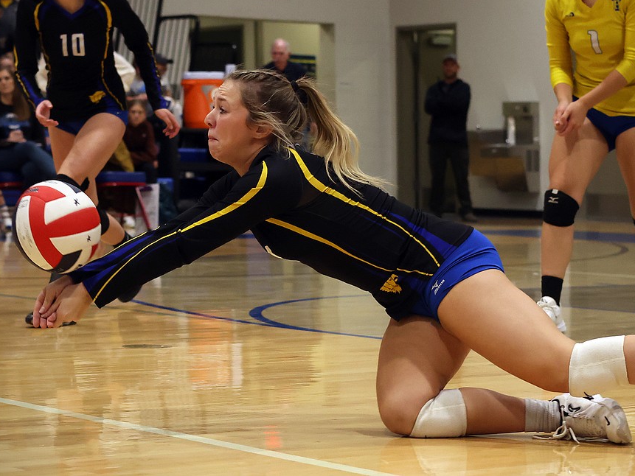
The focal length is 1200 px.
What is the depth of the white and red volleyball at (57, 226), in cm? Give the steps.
Endpoints: (57, 179), (57, 272)
True size ≈ 23.9 cm
Size in pixels = 272 - 179 = 93 px
Depth = focal length * true size / size in pixels = 1200 * 23.9 / 93 = 308.4 cm
